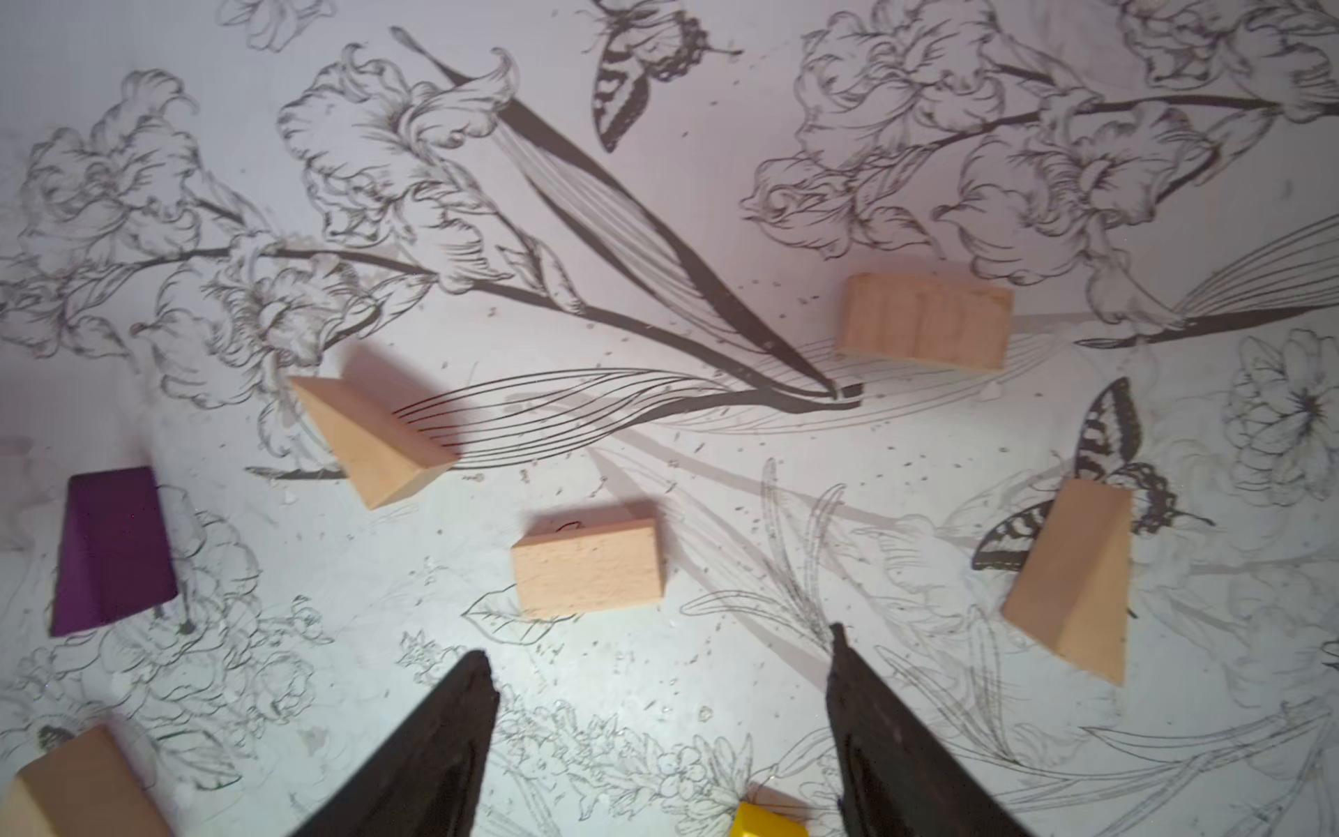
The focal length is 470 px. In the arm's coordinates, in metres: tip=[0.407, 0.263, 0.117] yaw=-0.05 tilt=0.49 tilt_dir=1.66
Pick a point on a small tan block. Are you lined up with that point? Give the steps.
Small tan block: at (583, 570)
Going straight down, the gripper lands at: (681, 543)
Gap right in the picture: about -0.040 m
Gap up in the picture: about -0.008 m
Picture right, in the arm's axes = (cos(yaw), sin(yaw)) = (cos(-0.05), sin(-0.05)) = (0.999, -0.050)
Picture up, in the arm's axes = (-sin(yaw), cos(yaw)) = (0.050, 0.999)
Move = gap right * picture right + gap up * picture up = -0.040 * (0.999, -0.050) + (-0.008) * (0.050, 0.999) = (-0.040, -0.006) m
Target = tip + move = (0.407, 0.263) + (-0.040, -0.006) = (0.367, 0.257) m
Distance to move = sqrt((-0.040)^2 + (-0.006)^2) = 0.040 m
Lined up (within 0.02 m)? 0.040 >= 0.02, so no
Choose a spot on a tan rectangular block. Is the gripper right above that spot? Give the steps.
Tan rectangular block: at (1067, 605)
Going straight down, the gripper lands at: (681, 543)
Gap right in the picture: about 0.139 m
Gap up in the picture: about -0.012 m
Picture right, in the arm's axes = (cos(yaw), sin(yaw)) = (cos(-0.05), sin(-0.05)) = (0.999, -0.050)
Picture up, in the arm's axes = (-sin(yaw), cos(yaw)) = (0.050, 0.999)
Move = gap right * picture right + gap up * picture up = 0.139 * (0.999, -0.050) + (-0.012) * (0.050, 0.999) = (0.138, -0.019) m
Target = tip + move = (0.407, 0.263) + (0.138, -0.019) = (0.545, 0.244) m
Distance to move = sqrt(0.138^2 + (-0.019)^2) = 0.139 m
Lined up (within 0.02 m)? 0.139 >= 0.02, so no
